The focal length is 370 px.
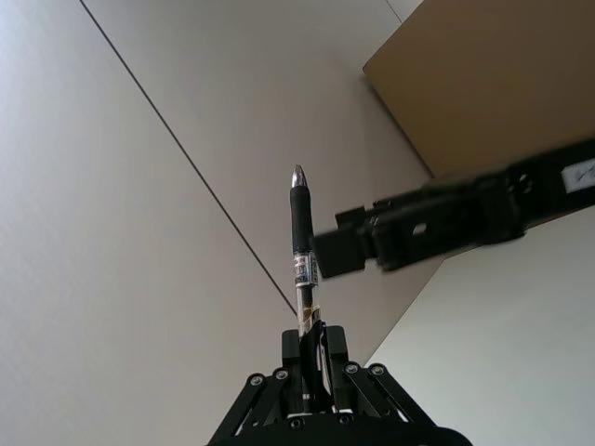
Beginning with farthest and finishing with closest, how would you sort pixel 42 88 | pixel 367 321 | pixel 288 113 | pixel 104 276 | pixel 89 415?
pixel 288 113 > pixel 367 321 > pixel 42 88 > pixel 104 276 > pixel 89 415

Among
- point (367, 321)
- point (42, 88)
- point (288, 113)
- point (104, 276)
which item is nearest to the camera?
point (104, 276)

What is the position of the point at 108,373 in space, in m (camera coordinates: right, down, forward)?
(-0.225, 0.184, 0.429)

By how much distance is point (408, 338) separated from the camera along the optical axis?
61.4 centimetres

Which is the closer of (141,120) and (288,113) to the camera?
(141,120)

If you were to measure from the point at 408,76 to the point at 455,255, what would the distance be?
1.409 ft

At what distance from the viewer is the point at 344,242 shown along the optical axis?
0.475 feet

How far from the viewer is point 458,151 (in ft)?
2.735

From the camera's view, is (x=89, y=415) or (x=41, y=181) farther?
(x=41, y=181)

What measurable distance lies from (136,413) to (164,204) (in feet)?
0.905

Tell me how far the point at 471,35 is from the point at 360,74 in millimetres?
275

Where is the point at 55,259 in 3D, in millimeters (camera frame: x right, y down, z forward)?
(-297, 51, 443)

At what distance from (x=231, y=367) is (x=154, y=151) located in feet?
1.126

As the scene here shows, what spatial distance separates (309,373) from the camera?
0.159 metres

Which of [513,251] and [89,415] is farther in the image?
[513,251]

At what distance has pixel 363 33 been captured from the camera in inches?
39.00

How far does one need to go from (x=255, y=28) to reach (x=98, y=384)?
709 mm

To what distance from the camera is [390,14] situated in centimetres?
112.0

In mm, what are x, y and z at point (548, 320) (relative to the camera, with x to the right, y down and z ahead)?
(319, 131, 462)

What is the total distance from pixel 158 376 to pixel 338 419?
41.1 cm

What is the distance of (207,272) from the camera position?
21.36 inches

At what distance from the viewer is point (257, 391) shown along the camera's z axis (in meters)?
0.143

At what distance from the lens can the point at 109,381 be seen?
426mm
